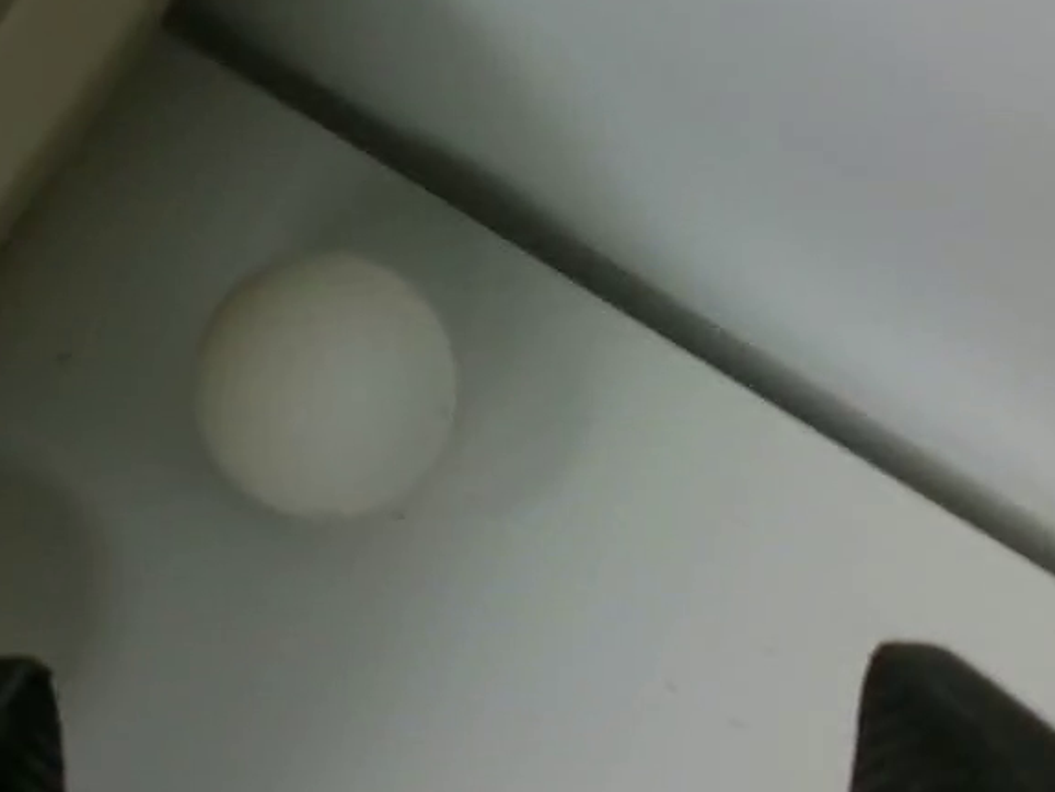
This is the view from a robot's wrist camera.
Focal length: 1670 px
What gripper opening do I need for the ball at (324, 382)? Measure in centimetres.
3.8cm
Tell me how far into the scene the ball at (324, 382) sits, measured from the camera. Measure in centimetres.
23.7cm
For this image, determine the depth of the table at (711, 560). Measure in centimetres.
26.8cm
